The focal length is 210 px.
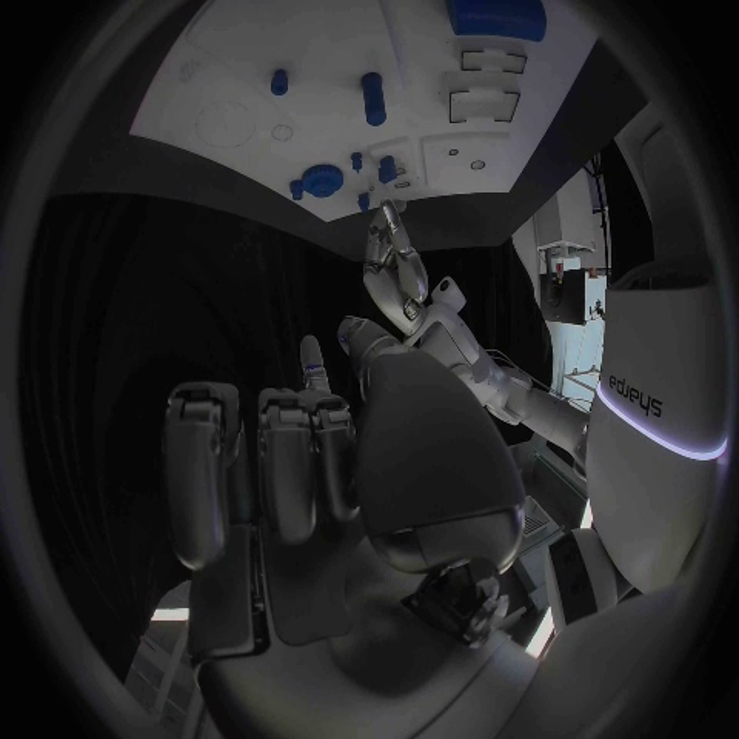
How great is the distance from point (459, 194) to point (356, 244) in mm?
363

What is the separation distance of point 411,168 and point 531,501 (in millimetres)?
3294

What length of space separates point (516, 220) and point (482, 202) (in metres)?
0.160

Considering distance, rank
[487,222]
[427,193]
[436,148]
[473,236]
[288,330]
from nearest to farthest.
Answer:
[436,148], [427,193], [487,222], [473,236], [288,330]

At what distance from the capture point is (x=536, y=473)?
2237 millimetres

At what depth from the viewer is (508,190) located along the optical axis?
276mm

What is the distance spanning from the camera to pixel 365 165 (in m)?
0.245

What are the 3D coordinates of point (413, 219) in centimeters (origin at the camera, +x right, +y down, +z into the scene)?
(12.0, -29.7, 45.7)

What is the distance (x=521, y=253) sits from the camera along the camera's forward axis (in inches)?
51.95

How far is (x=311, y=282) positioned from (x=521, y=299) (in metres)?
1.434

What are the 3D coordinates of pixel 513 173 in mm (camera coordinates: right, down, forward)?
(237, -250, 222)

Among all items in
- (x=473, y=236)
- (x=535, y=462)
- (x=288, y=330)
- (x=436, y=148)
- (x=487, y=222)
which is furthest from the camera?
(x=535, y=462)

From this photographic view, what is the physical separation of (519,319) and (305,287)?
141.8 centimetres

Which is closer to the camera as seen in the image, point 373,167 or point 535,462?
point 373,167

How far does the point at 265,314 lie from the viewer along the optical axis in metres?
0.739

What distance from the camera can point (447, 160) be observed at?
222 millimetres

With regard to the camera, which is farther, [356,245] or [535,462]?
[535,462]

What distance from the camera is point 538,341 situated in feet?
4.055

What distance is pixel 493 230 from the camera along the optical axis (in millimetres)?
491

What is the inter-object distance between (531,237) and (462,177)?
5.883 ft

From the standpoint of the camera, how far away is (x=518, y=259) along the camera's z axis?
1.249m

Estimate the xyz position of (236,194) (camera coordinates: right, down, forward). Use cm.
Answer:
(-20.5, -22.1, 24.6)

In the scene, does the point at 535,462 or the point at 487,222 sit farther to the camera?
the point at 535,462
